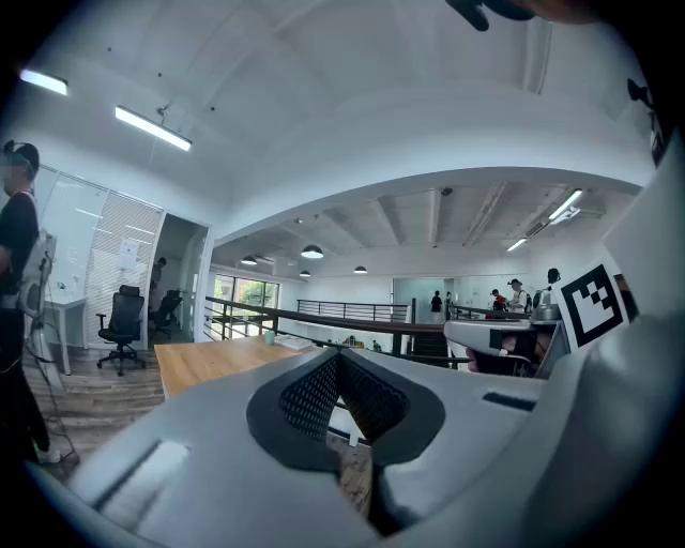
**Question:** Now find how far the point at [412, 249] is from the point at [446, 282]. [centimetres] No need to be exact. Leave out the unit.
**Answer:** 225

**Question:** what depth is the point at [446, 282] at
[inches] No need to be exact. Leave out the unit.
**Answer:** 257

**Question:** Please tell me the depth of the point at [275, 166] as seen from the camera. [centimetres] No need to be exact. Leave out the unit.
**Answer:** 227

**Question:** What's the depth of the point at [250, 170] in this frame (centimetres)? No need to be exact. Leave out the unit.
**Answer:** 268

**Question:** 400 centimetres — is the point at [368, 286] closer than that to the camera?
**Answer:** No

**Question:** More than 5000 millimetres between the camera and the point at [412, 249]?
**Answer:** Yes

